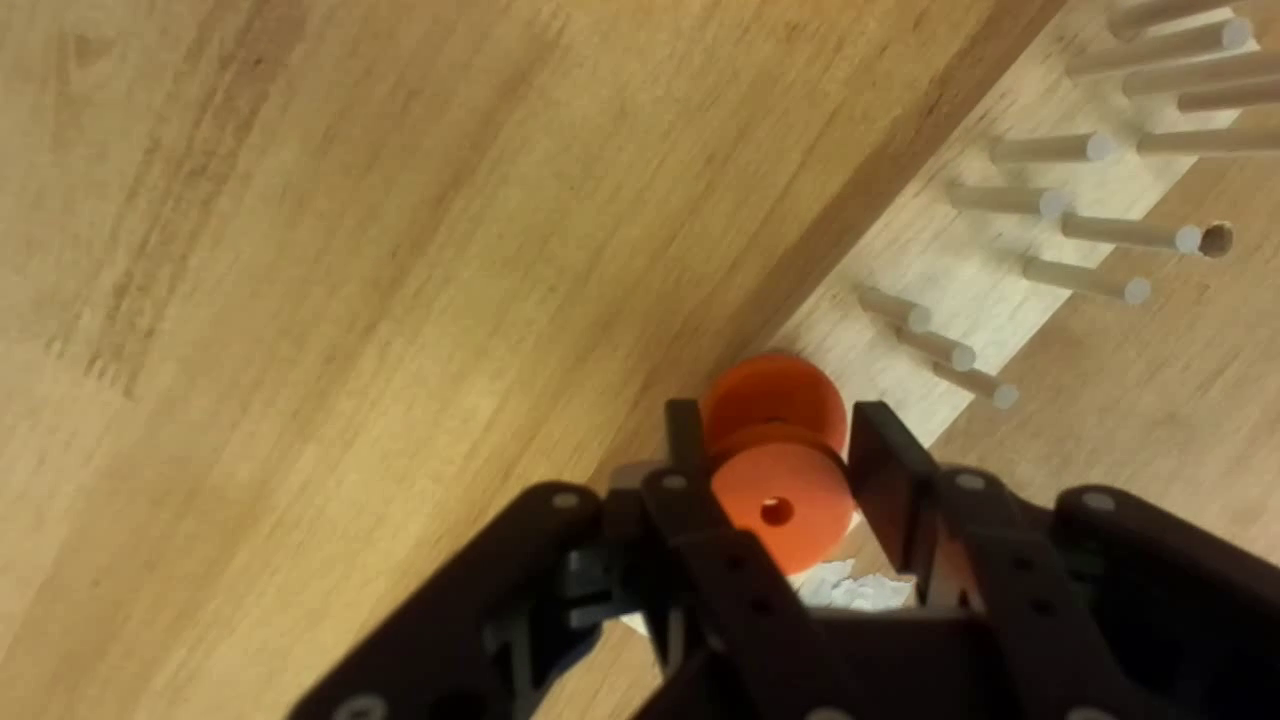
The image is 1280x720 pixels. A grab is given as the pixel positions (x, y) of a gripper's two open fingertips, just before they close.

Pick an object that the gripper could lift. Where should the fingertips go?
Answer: [[863, 362], [952, 278]]

